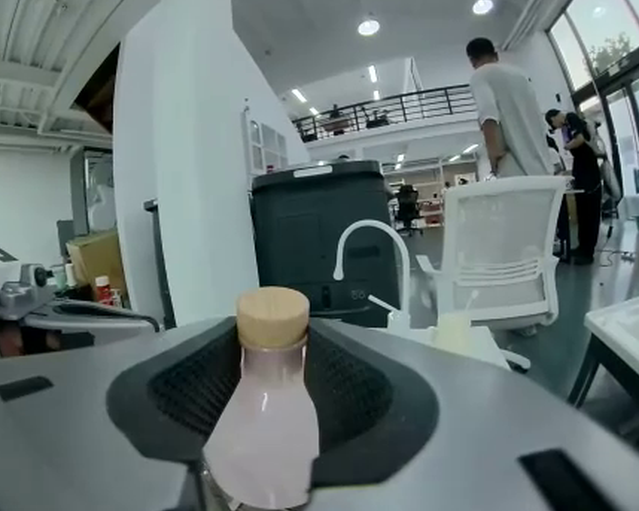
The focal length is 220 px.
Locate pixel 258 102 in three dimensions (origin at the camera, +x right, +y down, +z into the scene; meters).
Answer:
(-0.680, -1.804, 2.190)

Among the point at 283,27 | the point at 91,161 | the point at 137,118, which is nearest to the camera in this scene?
the point at 137,118

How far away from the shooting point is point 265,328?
0.327 feet

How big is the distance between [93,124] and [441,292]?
391.7 cm

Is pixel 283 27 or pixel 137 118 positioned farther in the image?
pixel 283 27

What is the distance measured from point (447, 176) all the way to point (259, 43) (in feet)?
19.282

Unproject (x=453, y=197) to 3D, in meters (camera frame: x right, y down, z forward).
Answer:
(0.441, -0.172, 0.680)

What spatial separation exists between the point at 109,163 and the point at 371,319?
2.452 m

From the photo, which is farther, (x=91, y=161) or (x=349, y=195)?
(x=91, y=161)

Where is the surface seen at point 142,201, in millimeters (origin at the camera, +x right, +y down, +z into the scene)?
(-1086, -296, 1093)

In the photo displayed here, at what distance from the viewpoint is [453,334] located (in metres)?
0.537

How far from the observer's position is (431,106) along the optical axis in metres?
4.746

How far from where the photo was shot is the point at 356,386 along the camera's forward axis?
8.4cm

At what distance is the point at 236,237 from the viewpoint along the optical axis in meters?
0.693

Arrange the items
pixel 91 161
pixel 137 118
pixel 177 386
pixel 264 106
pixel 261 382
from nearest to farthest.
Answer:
pixel 177 386 < pixel 261 382 < pixel 137 118 < pixel 91 161 < pixel 264 106

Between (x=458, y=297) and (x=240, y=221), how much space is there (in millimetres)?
840

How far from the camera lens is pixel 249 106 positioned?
195.5 cm

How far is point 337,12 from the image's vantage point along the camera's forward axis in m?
3.138

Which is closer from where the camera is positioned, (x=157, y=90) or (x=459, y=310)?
(x=157, y=90)

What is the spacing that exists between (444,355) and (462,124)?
6.492 meters

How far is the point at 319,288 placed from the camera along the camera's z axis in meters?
0.848

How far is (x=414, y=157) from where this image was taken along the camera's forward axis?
5.492 meters

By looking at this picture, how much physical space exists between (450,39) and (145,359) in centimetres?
729.6
